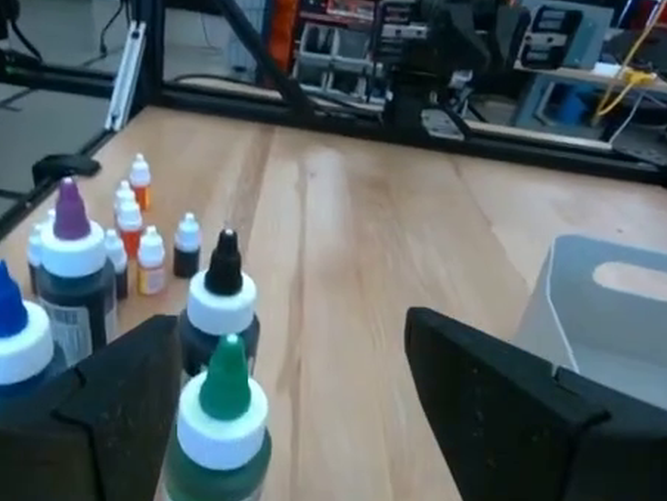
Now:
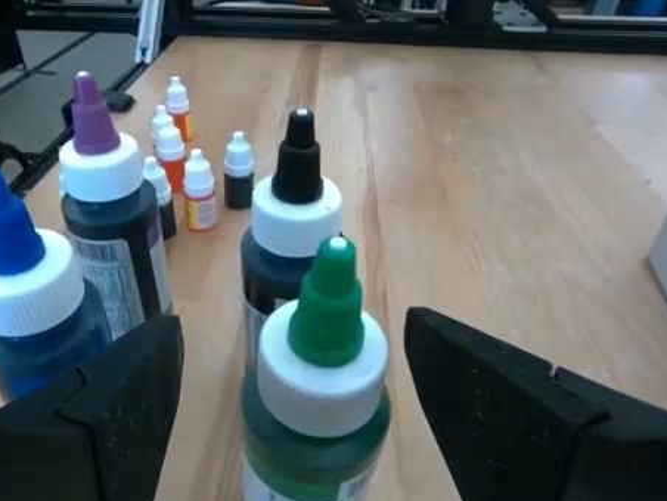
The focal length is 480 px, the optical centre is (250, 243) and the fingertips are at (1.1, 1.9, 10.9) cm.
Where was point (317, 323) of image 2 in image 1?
[217, 389]
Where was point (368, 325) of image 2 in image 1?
[254, 392]
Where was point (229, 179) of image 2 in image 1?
[178, 253]
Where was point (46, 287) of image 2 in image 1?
[26, 348]
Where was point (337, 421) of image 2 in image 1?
[228, 459]
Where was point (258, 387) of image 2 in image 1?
[177, 432]
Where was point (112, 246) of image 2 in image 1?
[75, 312]
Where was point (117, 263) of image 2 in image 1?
[77, 326]
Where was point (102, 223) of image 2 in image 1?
[69, 294]
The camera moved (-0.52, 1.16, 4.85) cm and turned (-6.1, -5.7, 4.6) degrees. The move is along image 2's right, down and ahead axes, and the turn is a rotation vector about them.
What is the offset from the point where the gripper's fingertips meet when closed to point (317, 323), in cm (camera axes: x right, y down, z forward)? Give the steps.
In image 1: (217, 389)
Lens distortion: small
Without the rotation = (217, 389) rotated by (6.1, 5.7, -4.6) degrees = (275, 335)
Shift in x = 275 − 317 = -42 px
Pixels from centre = 275 − 250 = 25 px
Depth = (focal length × move right − pixels from centre × move ahead) / shift = (480 × (-0.52) − 25 × 4.85) / (-42) = (-249.6 − 121.25) / (-42) = -370.85 / (-42) = 8.8 cm
Right of the camera = (x − centre x) × depth / focal length = (317 − 250) × 8.8 / 480 = 1.2 cm
Down from the camera = (y − centre y) × depth / focal length = (323 − 243) × 8.8 / 480 = 1.5 cm
Offset = (right, down, depth) − fingertips = (1.2, 1.5, 8.8) − (1.1, 1.9, 10.9) = (0.1, -0.4, -2.1) cm
Between the fingers? maybe
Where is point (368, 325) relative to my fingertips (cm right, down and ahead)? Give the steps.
In image 1: (254, 392)
Lens distortion: small
Without the rotation = (254, 392) rotated by (6.1, 5.7, -4.6) degrees = (311, 336)
Shift in x = 311 − 368 = -57 px
Pixels from centre = 311 − 250 = 61 px
Depth = (focal length × move right − pixels from centre × move ahead) / shift = (480 × (-0.52) − 61 × 4.85) / (-57) = (-249.6 − 295.85) / (-57) = -545.45 / (-57) = 9.6 cm
Right of the camera = (x − centre x) × depth / focal length = (368 − 250) × 9.6 / 480 = 2.4 cm
Down from the camera = (y − centre y) × depth / focal length = (325 − 243) × 9.6 / 480 = 1.6 cm
Offset = (right, down, depth) − fingertips = (2.4, 1.6, 9.6) − (1.1, 1.9, 10.9) = (1.3, -0.3, -1.3) cm
Between the fingers? yes
